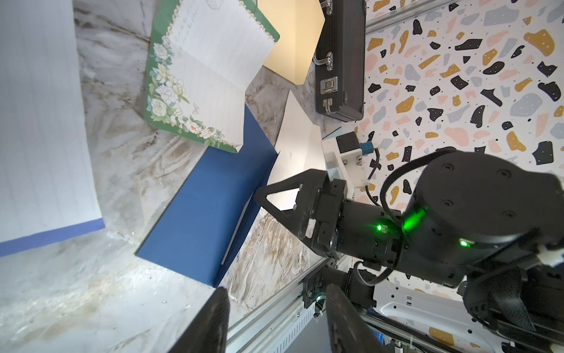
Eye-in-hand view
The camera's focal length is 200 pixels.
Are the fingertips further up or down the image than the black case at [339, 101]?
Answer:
down
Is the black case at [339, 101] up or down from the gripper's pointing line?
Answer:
up
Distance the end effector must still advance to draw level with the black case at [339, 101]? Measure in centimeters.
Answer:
39.8
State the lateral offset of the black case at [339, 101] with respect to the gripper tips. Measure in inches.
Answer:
right: 5.3
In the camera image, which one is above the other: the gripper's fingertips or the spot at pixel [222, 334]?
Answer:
the gripper's fingertips
